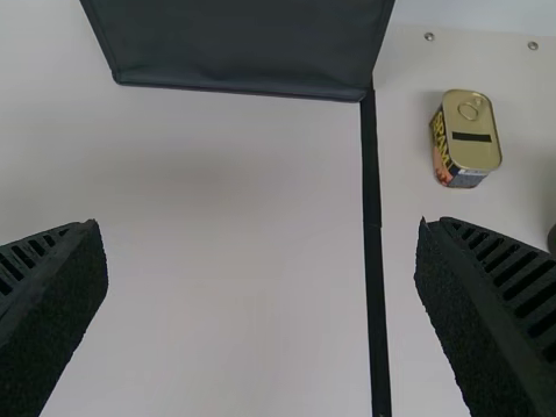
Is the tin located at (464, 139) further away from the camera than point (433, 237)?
yep
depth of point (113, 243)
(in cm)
45.4 centimetres
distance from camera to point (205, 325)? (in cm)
42.4 centimetres
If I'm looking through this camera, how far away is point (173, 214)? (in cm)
46.9 centimetres
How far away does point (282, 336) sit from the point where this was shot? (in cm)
42.3 centimetres
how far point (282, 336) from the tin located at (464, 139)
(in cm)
27.1 centimetres
